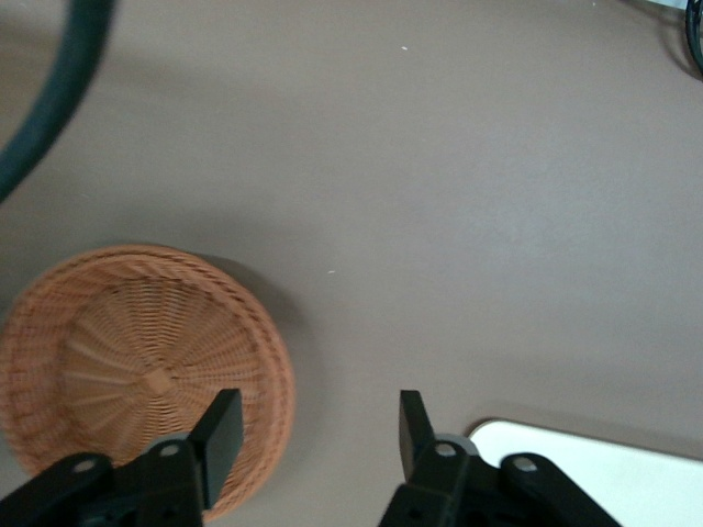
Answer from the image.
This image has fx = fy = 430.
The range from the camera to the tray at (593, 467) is 48 cm.
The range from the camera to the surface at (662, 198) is 45 cm.
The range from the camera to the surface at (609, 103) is 43 cm.
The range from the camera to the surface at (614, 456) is 48 cm.
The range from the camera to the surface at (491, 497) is 10 cm.
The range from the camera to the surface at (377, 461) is 48 cm.
